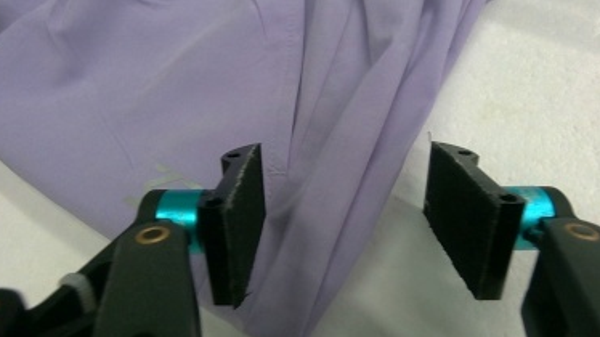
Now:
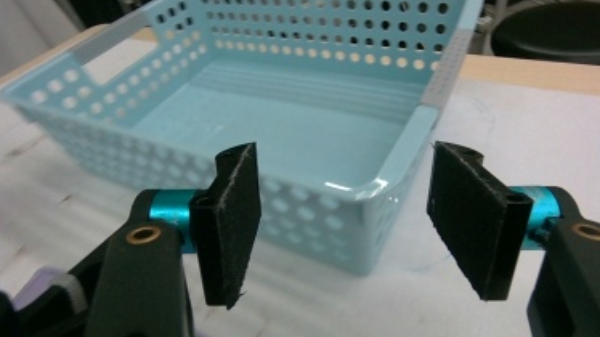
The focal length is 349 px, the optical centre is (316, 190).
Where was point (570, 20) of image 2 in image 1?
out of view
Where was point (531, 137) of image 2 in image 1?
out of view
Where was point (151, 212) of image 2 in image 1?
on the gripper
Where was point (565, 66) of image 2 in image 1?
out of view
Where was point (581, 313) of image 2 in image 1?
on the gripper
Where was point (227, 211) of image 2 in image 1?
on the gripper
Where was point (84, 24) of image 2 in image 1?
out of view
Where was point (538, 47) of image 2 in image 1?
out of view
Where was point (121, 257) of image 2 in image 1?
on the gripper
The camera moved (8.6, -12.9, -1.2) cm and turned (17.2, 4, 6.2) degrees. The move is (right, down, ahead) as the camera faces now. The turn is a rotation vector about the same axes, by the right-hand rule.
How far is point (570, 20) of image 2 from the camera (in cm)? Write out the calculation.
Match in image 1: out of view, so can't triangulate
Estimated depth: about 78.5 cm
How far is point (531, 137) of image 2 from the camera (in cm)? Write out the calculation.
Match in image 1: out of view, so can't triangulate
Estimated depth: about 25.3 cm
